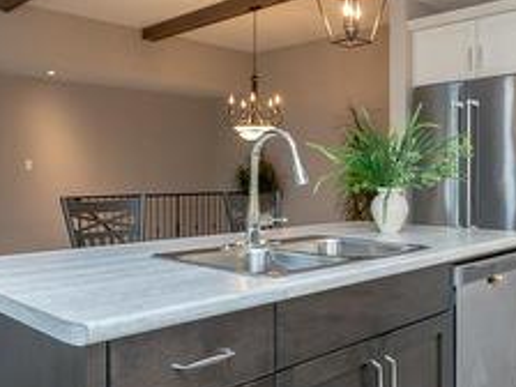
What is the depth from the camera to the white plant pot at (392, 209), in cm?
249.6
